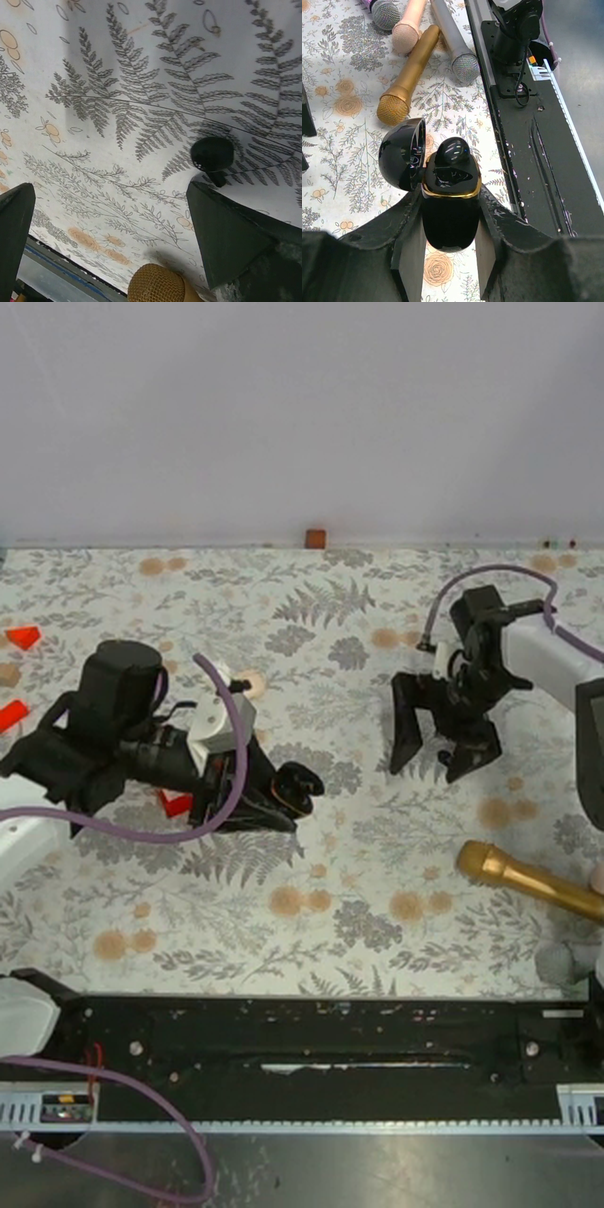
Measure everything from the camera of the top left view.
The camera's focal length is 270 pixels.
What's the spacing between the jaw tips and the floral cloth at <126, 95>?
About 51 millimeters.
